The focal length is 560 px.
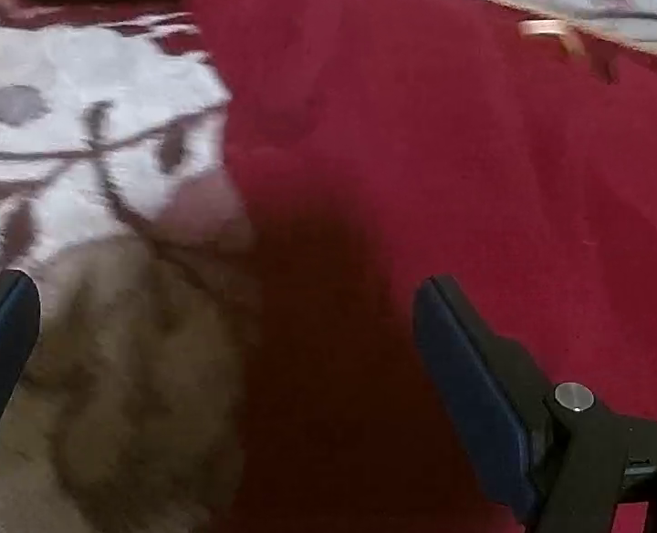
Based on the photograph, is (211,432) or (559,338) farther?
(559,338)

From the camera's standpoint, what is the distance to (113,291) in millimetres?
156

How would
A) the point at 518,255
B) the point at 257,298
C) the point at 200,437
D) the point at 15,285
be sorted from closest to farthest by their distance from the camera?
the point at 15,285, the point at 200,437, the point at 257,298, the point at 518,255

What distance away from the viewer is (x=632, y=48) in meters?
0.394

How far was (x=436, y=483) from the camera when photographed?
0.479 ft

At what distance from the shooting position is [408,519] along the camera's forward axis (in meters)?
0.139

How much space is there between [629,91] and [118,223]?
1.017ft

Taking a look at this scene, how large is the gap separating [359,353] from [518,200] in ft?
0.302

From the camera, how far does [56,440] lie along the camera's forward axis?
0.128 m

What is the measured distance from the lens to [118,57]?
0.723ft

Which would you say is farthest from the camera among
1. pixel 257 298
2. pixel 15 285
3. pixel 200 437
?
pixel 257 298

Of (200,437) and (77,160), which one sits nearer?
(200,437)

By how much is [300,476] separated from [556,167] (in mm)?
167

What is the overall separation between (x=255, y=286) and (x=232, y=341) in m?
0.020

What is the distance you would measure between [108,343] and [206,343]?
27 mm

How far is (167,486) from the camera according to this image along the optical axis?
131 millimetres

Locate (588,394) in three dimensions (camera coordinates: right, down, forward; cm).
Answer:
(4.3, 2.3, 8.4)

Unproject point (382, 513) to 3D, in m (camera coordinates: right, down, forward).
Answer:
(0.016, 0.066, 0.139)

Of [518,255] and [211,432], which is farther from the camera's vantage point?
[518,255]

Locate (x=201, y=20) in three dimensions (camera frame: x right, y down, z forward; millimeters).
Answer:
(-59, -117, 244)

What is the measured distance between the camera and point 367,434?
151 mm

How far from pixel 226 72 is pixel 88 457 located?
0.551ft

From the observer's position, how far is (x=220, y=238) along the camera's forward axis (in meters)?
0.177
